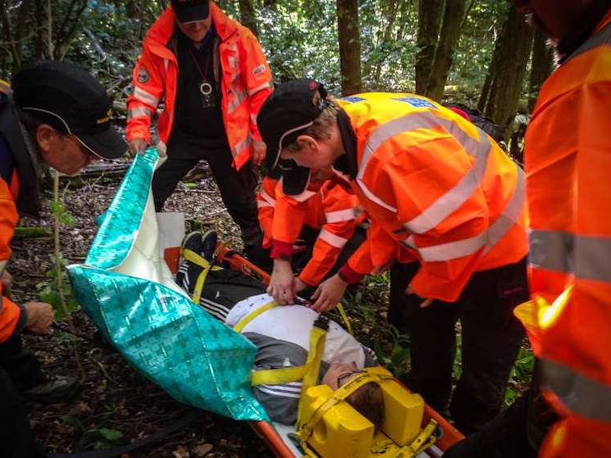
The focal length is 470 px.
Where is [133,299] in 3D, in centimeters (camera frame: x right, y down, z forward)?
(-83, 34, 226)

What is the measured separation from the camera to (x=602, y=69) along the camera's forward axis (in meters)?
0.88

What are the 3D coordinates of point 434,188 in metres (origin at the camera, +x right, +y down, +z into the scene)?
(0.45, -0.14, 1.64)

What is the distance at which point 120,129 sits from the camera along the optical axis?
5.77m

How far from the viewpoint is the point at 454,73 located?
36.2 feet

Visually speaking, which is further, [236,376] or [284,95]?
[236,376]

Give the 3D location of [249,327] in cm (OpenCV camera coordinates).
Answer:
(-32, 57, 273)

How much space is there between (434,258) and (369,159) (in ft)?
1.46

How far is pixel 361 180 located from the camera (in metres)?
1.79

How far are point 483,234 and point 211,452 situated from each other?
1.71 metres

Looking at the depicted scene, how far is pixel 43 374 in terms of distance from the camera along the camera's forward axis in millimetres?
2620

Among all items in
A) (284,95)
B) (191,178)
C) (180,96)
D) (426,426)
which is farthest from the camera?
(191,178)

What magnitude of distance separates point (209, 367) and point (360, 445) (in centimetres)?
78

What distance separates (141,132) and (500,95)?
5.26 m

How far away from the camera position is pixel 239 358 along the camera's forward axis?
7.74 ft

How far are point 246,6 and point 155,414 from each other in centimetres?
440

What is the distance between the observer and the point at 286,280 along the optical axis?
2.81 m

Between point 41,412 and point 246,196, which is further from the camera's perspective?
point 246,196

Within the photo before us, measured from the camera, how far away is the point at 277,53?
6.72 m

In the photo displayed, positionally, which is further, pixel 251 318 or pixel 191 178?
pixel 191 178

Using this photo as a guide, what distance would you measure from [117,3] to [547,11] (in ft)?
17.5

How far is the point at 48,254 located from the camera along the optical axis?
396cm

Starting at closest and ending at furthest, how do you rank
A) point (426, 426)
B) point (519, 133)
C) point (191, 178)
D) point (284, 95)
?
1. point (284, 95)
2. point (426, 426)
3. point (191, 178)
4. point (519, 133)
